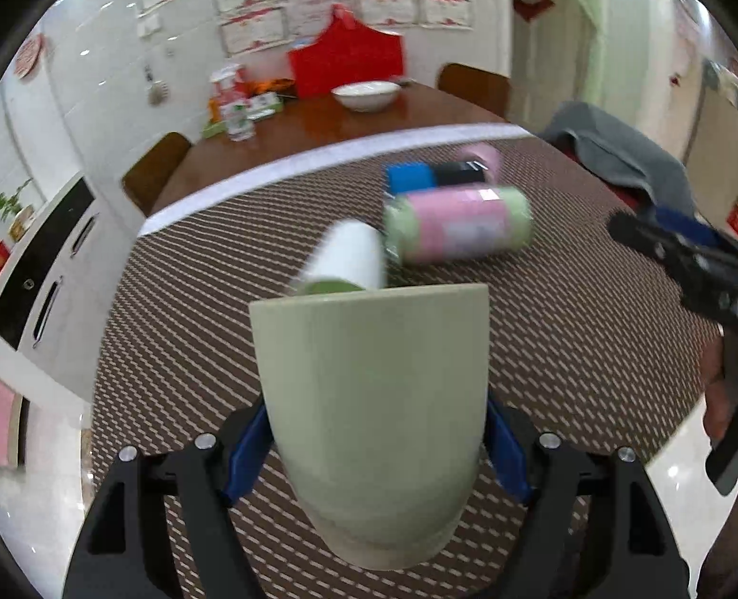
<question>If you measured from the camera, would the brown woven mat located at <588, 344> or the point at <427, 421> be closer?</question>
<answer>the point at <427, 421></answer>
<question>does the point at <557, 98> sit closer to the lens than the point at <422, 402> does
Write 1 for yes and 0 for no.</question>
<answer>0</answer>
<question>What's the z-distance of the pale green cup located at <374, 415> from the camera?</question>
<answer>6.8 cm</answer>
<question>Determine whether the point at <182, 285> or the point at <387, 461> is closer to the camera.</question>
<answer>the point at <387, 461></answer>
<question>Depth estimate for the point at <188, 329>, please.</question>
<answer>26.3 cm</answer>
